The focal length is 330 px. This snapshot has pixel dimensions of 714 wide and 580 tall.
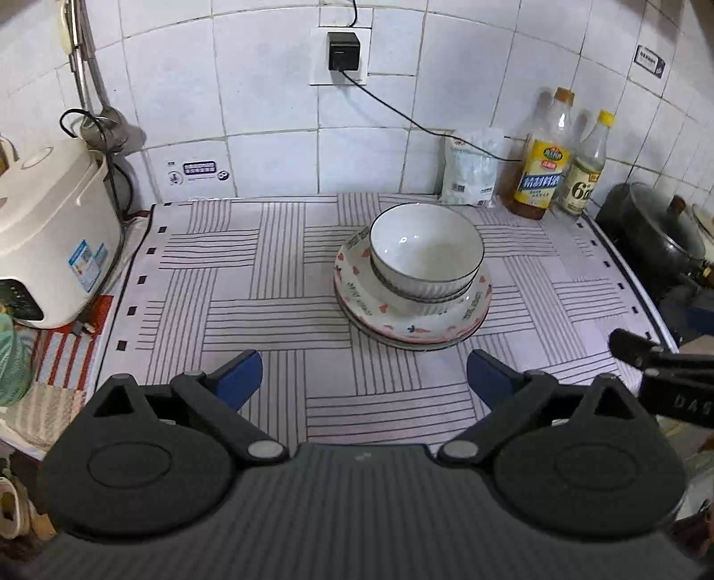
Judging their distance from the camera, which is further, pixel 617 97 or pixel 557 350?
pixel 617 97

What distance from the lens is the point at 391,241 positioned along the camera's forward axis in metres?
0.353

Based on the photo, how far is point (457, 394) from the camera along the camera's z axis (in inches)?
13.62

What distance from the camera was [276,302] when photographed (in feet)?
1.364

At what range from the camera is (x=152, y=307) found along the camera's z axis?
39.3 cm

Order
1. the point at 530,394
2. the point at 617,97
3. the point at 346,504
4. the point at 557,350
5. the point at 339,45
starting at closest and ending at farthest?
the point at 346,504 < the point at 530,394 < the point at 339,45 < the point at 557,350 < the point at 617,97

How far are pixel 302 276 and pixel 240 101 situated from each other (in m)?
0.286

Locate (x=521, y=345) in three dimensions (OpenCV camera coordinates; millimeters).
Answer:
(210, 86, 391)

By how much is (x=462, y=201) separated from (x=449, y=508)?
572 millimetres

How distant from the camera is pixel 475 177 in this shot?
1.711 feet

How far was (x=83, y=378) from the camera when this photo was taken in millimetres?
310

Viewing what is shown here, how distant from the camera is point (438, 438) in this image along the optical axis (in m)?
0.311

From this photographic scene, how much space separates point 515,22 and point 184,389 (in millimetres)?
592

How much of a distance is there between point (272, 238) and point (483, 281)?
31.2 centimetres

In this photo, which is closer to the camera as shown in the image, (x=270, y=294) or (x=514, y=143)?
(x=270, y=294)

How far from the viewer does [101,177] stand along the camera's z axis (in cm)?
36.6

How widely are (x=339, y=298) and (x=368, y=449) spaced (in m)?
0.315

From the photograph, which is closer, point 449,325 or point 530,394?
point 530,394

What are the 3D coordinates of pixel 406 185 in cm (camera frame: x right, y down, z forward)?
(8.5, -17.4, 58.9)

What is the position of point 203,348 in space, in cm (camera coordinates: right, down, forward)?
(-19.1, 8.3, 36.4)

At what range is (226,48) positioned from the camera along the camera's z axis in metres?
0.358

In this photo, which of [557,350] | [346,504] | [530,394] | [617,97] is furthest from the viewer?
[617,97]

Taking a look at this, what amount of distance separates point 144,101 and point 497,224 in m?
0.637
